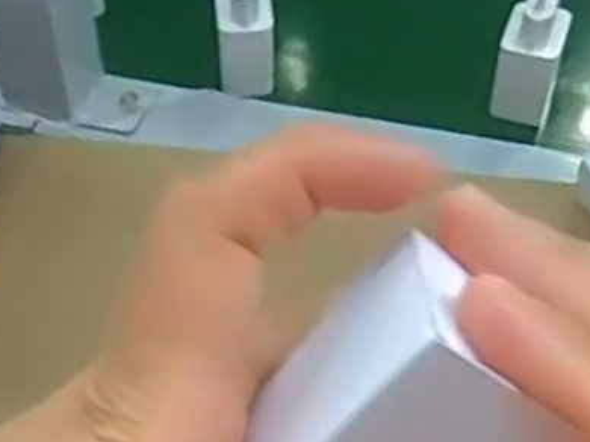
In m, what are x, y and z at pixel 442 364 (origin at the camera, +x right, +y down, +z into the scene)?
(0.020, 0.019, 0.149)

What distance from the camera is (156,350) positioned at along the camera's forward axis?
0.526 ft

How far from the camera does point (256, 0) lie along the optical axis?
21.45 inches

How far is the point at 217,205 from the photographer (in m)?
0.160

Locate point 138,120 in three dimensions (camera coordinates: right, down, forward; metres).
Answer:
(-0.079, -0.051, 0.544)

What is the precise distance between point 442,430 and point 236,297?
0.035 metres

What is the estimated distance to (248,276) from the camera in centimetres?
16.3

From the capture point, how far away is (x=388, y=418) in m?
0.152

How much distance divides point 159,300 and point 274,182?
0.080 ft

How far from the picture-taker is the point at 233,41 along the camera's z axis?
21.80 inches

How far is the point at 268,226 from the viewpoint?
0.533 ft

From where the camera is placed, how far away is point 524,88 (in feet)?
1.819

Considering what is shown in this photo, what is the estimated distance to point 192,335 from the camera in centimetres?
16.0

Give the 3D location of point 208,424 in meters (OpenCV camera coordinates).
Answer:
(-0.013, 0.030, 0.160)
